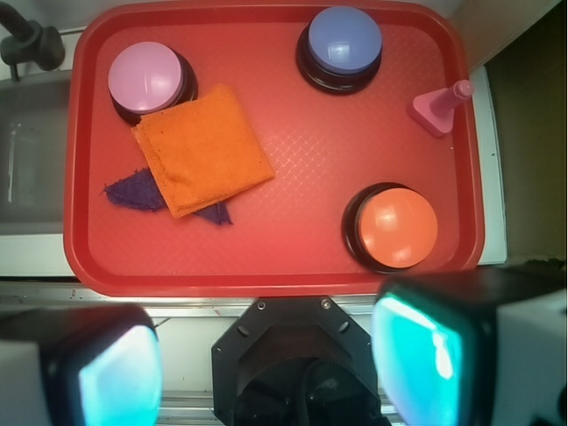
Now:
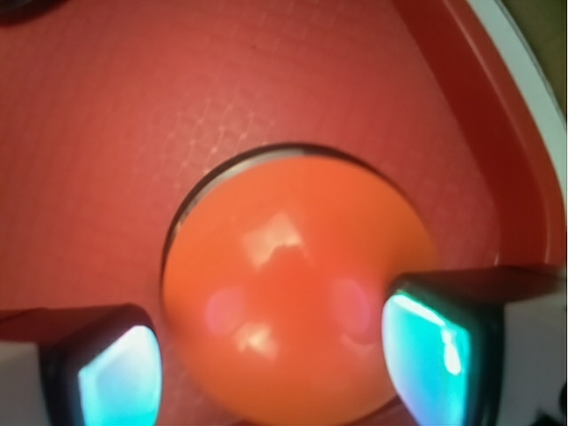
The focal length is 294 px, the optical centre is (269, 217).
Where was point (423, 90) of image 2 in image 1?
[451, 187]
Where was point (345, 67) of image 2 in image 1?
[428, 168]
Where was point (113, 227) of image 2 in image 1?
[331, 187]
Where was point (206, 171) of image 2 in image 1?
[370, 182]
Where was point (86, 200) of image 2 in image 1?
[326, 173]
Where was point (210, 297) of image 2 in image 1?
[377, 216]
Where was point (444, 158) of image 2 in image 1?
[448, 213]
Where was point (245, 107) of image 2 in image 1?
[391, 167]
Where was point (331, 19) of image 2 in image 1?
[430, 150]
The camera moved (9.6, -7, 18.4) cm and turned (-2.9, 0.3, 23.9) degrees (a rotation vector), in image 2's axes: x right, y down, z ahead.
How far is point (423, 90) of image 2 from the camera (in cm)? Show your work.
Match in image 1: (451, 187)
Lens distortion: too large to triangulate
Depth ~ 10.6 cm
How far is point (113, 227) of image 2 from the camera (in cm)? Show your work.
Match in image 1: (331, 187)
Lens distortion: small
Without the rotation = (331, 187) rotated by (2.9, -0.3, -23.9) degrees = (309, 150)
Disparity in x = 309 - 113 = 196 px
Pixels from centre = 309 - 269 = 40 px
Depth = (focal length * move right - pixels from centre * move ahead) / disparity = (294 * 9.6 - 40 * 18.4) / 196 = (2822.4 - 736) / 196 = 2086.4 / 196 = 10.6 cm
